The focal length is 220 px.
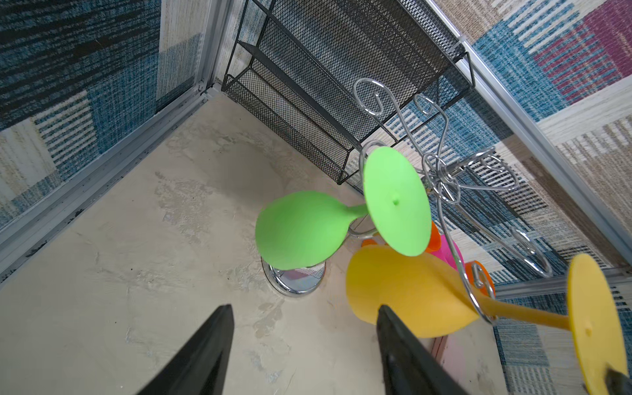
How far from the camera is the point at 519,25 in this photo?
36.0 cm

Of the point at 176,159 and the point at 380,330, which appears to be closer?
the point at 380,330

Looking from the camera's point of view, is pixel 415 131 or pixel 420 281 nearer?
pixel 420 281

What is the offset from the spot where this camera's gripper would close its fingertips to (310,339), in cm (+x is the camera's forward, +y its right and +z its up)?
(31.5, 0.9, -20.7)

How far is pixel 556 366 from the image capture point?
635mm

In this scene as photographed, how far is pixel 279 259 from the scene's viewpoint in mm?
219

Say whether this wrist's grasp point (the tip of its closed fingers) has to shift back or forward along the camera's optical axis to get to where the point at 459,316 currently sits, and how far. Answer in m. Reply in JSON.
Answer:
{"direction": "forward", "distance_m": 0.076}

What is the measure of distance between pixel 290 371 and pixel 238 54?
611mm

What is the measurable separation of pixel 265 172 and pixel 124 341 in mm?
354

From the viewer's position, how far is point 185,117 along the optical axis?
488 millimetres

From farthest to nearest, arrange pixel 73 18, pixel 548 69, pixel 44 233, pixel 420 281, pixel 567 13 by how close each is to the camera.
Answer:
pixel 548 69 > pixel 567 13 > pixel 44 233 > pixel 73 18 > pixel 420 281

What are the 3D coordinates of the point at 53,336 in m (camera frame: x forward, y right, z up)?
(0.258, -0.295, -0.159)

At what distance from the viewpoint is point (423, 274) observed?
18.8cm

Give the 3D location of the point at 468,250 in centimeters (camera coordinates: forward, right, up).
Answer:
(75.3, 55.6, -18.6)

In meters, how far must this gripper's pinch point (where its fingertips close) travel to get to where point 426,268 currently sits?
0.142

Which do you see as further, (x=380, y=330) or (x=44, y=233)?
(x=44, y=233)

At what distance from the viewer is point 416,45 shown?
1.290ft

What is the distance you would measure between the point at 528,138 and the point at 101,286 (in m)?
0.753

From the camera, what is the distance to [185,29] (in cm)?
41.5

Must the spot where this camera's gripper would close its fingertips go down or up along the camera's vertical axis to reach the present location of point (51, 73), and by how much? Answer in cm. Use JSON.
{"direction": "up", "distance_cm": 17.4}

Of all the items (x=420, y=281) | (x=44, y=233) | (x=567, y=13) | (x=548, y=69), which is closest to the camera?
(x=420, y=281)

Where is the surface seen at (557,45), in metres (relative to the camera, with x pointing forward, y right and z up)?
(0.362, 0.415, 0.224)

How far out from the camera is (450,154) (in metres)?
0.548

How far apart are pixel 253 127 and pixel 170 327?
426 mm

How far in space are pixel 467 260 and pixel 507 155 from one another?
16.90 inches

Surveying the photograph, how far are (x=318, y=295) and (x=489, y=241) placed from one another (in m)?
0.618

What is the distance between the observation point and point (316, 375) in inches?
15.34
